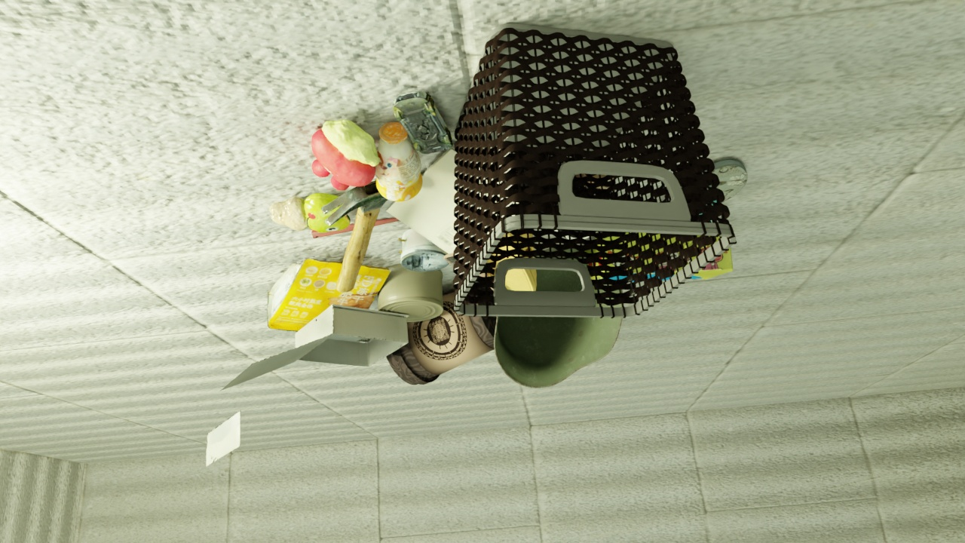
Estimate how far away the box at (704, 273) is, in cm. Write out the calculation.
Edge pixels: (647, 236), (730, 249)
Physical size ≈ 14.2 cm
Size in pixels = √((730 − 647)² + (249 − 236)²) = 84 px
Focal length ≈ 690 px
Depth = focal length × physical size ÷ size in pixels = 690 × 14.2 ÷ 84 = 116.6 cm
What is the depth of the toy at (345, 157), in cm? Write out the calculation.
Edge pixels: (313, 152), (377, 153)
Physical size ≈ 8.2 cm
Size in pixels = √((377 − 313)² + (153 − 152)²) = 64 px
Depth = focal length × physical size ÷ size in pixels = 690 × 8.2 ÷ 64 = 88.4 cm
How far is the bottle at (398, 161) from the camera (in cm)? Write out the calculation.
Edge pixels: (394, 121), (400, 201)
Physical size ≈ 10.5 cm
Size in pixels = √((400 − 394)² + (201 − 121)²) = 80 px
Depth = focal length × physical size ÷ size in pixels = 690 × 10.5 ÷ 80 = 90.6 cm
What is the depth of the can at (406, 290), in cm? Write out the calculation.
Edge pixels: (378, 296), (442, 296)
Physical size ≈ 12.4 cm
Size in pixels = 442 − 378 = 64 px
Depth = focal length × physical size ÷ size in pixels = 690 × 12.4 ÷ 64 = 133.7 cm
